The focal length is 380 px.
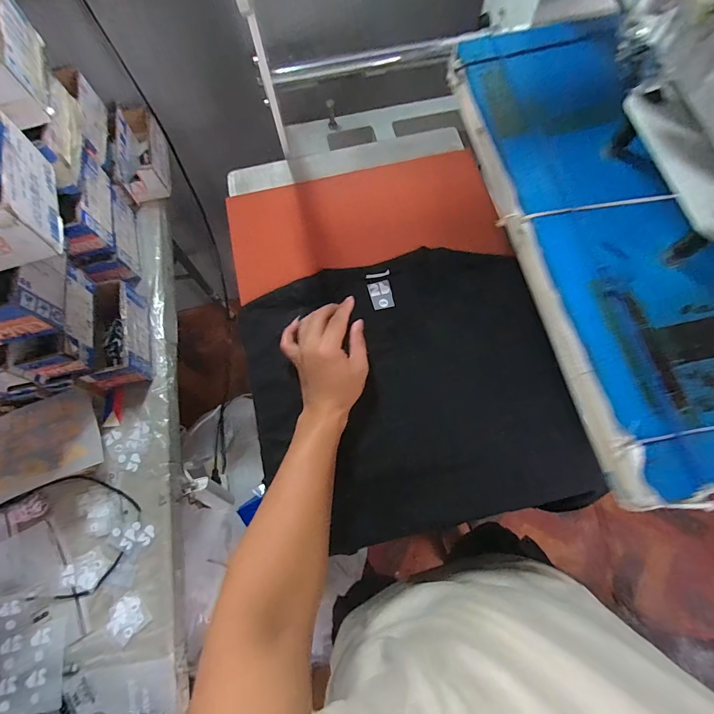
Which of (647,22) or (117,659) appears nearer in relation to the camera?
(647,22)

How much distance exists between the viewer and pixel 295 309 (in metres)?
0.542

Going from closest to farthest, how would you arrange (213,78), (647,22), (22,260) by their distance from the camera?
(647,22) < (22,260) < (213,78)

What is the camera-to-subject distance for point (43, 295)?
472 millimetres

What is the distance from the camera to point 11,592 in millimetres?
551

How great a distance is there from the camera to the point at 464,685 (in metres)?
0.264

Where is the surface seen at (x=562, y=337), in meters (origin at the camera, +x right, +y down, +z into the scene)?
(0.221, -0.021, 0.410)

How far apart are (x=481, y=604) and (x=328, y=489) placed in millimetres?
192

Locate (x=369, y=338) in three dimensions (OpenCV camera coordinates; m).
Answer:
(0.016, -0.025, 0.509)

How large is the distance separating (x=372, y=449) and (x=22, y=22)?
73.2 centimetres

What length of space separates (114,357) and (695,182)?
31.88 inches

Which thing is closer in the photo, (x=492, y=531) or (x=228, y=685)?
(x=228, y=685)

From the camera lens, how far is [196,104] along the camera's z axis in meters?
0.832

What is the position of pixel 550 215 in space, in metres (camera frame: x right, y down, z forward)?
(0.220, -0.161, 0.433)

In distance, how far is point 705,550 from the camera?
4.115 ft

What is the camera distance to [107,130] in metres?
0.712

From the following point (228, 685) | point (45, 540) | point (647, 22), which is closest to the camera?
point (228, 685)

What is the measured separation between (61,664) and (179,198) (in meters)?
0.901

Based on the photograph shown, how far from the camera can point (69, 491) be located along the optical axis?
0.591 meters

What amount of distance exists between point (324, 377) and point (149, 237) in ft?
1.853

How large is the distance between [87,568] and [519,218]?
2.497 ft

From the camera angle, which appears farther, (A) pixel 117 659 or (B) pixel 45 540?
(B) pixel 45 540

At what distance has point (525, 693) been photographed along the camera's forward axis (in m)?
0.246
